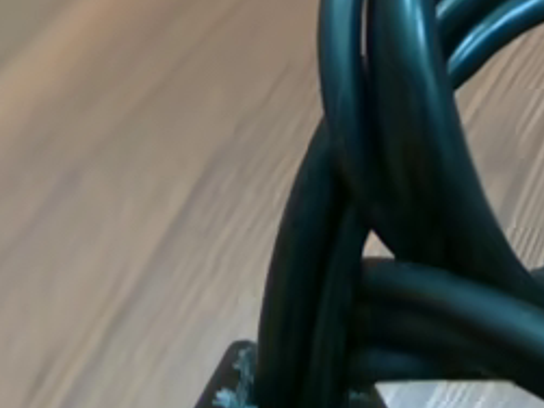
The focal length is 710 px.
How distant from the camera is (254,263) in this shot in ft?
1.444

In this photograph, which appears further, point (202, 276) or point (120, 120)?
point (120, 120)

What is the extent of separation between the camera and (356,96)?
8.4 cm

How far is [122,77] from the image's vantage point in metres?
0.576

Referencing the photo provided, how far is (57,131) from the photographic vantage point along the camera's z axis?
0.558 m

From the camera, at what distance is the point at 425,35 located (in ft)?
0.256

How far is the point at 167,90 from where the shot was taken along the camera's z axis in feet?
1.813

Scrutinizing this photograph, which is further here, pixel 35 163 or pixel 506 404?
pixel 35 163

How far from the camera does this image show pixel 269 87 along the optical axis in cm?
52.2

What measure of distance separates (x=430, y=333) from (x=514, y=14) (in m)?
0.042

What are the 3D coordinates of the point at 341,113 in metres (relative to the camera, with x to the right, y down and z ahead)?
(0.008, -0.011, 0.084)

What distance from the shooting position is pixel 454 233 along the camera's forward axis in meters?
0.083

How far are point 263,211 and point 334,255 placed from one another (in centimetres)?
37.3

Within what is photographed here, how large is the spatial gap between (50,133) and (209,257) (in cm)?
19.3

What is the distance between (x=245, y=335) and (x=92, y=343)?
3.81 inches

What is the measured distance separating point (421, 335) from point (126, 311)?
381 mm

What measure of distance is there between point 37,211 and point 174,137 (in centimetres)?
10.9

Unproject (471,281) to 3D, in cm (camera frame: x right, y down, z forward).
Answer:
(2.4, 0.9, 8.4)

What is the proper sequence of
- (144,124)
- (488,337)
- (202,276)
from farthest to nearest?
(144,124)
(202,276)
(488,337)

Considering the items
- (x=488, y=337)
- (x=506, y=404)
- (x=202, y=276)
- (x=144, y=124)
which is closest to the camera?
(x=488, y=337)

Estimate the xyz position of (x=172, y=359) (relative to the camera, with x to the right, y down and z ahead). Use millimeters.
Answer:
(-56, 88, 419)

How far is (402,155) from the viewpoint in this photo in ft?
0.267
